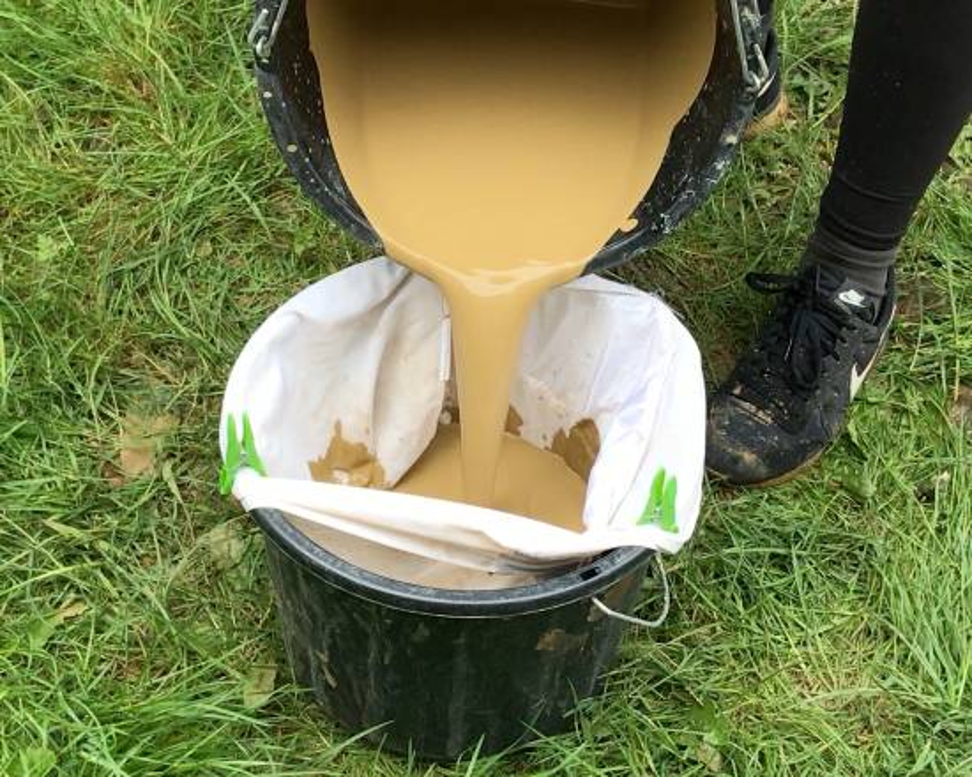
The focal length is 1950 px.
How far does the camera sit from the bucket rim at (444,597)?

That's 52.8 in.

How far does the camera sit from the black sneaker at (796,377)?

That's 67.9 in.

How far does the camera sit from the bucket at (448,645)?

That's 54.6 in.

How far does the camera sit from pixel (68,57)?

That's 79.1 in.

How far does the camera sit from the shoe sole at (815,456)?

That's 68.1 in.

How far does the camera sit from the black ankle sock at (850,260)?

That's 68.2 in.

